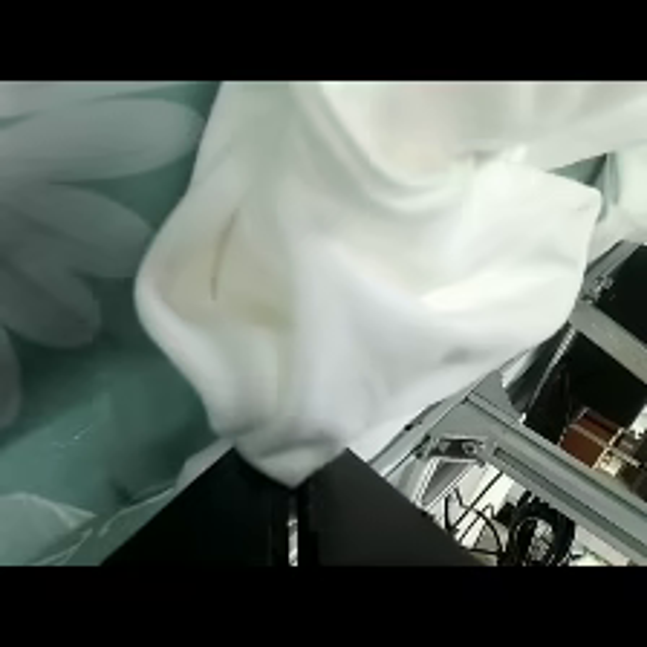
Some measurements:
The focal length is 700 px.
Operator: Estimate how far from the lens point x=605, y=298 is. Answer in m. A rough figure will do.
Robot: Maybe 0.52 meters.
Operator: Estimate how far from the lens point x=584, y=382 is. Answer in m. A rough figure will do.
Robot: Maybe 0.56 meters.
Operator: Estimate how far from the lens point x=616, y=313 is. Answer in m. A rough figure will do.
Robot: Maybe 0.51 meters.
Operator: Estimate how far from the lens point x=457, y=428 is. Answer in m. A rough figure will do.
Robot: Maybe 0.38 meters.
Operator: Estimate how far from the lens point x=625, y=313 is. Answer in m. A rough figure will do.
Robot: Maybe 0.51 meters.
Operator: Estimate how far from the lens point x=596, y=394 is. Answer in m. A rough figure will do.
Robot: Maybe 0.56 meters.
